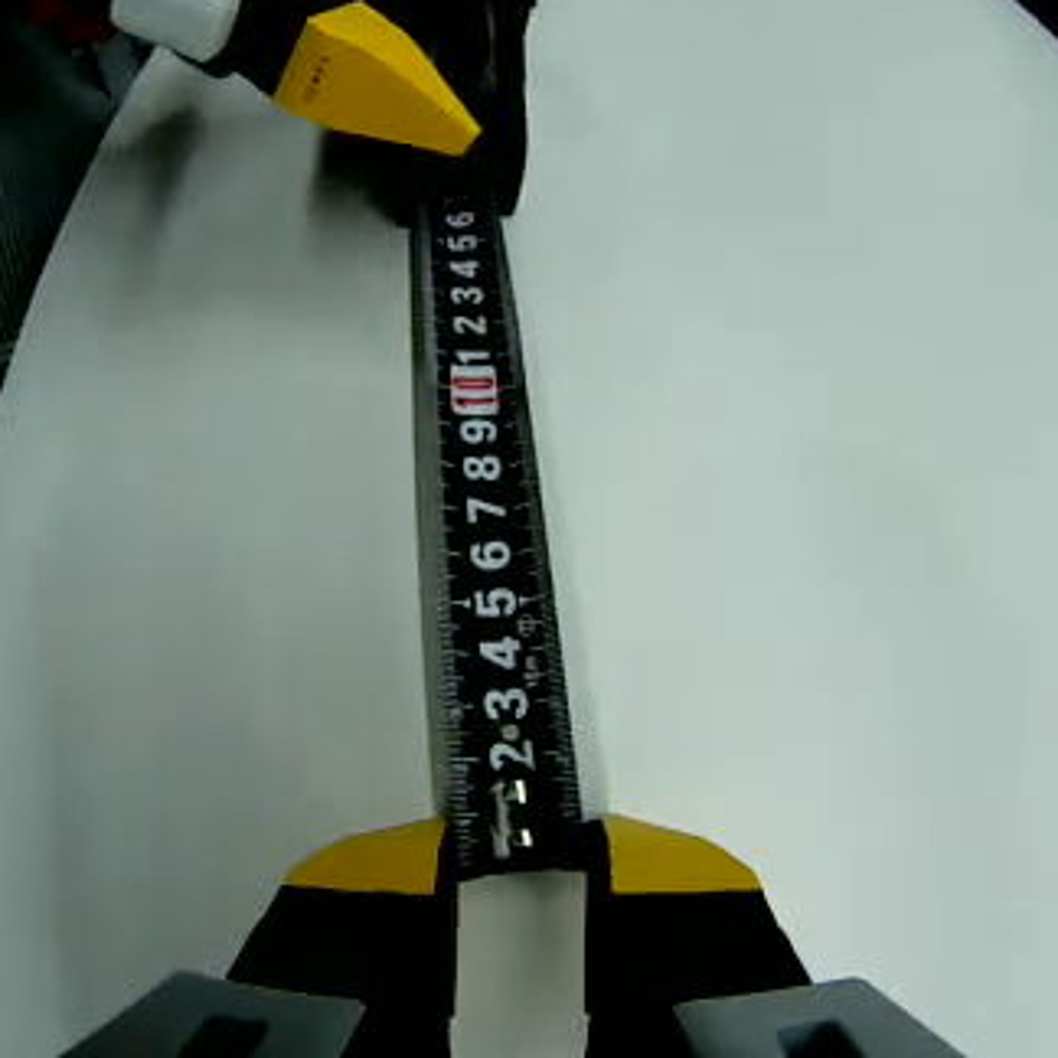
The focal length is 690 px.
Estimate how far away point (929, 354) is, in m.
0.167
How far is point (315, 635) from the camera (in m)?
0.142
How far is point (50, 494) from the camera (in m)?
0.159
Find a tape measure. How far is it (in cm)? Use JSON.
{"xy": [497, 674], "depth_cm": 11.9}
